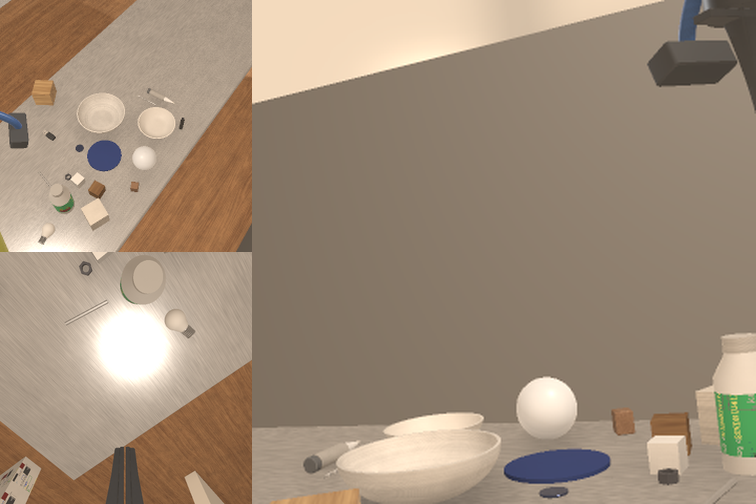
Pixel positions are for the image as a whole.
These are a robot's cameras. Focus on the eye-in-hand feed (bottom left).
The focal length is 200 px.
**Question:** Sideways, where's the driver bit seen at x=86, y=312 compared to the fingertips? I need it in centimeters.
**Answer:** 5.9cm left.

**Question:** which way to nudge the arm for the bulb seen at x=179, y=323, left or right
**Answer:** Right.

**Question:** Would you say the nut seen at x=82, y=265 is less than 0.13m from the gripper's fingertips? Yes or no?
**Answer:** No.

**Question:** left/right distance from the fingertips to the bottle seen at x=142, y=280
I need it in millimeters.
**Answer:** 18mm right.

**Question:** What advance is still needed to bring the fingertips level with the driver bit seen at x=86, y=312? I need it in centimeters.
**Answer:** 25.1cm.

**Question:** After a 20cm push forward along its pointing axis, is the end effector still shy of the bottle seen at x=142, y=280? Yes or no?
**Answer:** No.

